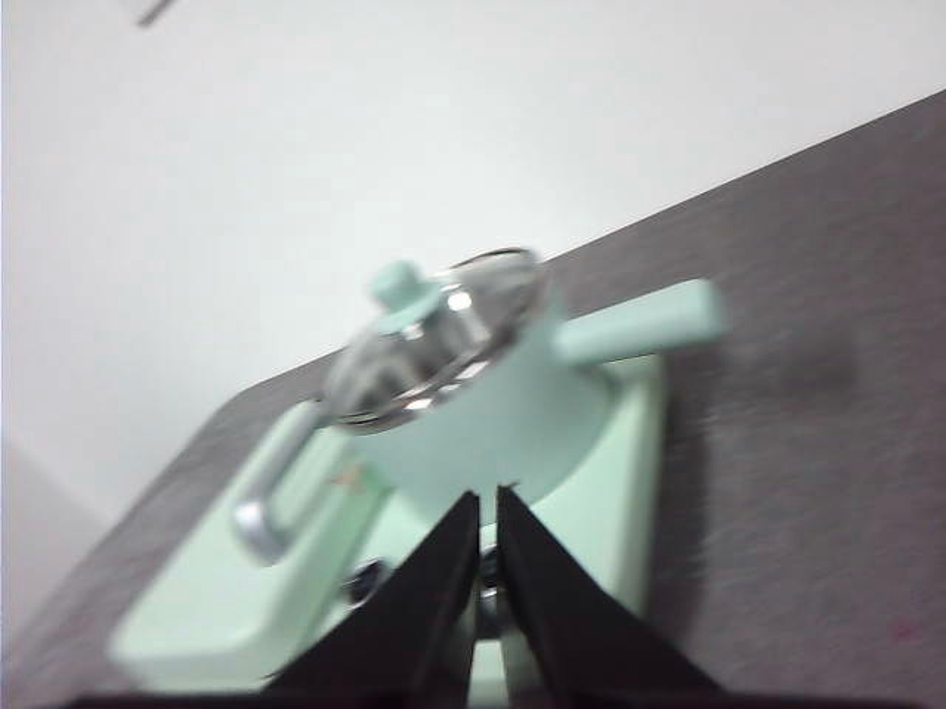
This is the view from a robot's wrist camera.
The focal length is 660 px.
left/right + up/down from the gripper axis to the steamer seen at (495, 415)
5 millimetres to the right / 79 millimetres down
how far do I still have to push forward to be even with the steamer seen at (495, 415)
198 millimetres
